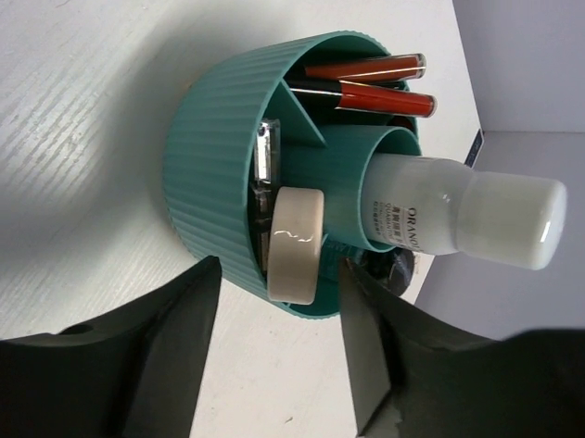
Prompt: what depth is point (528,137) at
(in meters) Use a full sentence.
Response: Relative to the camera, point (528,137) sits at a depth of 0.610 m.

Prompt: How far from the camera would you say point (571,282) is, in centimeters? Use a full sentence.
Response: Relative to the camera, point (571,282) sits at a depth of 46.7 cm.

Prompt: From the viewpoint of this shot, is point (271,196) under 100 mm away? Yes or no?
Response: no

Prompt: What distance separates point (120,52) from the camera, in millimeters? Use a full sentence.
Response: The distance between the lens and point (120,52) is 186 mm.

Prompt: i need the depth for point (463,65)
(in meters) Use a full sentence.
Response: Point (463,65) is at a depth of 0.502 m.

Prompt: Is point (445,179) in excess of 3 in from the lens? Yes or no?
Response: yes

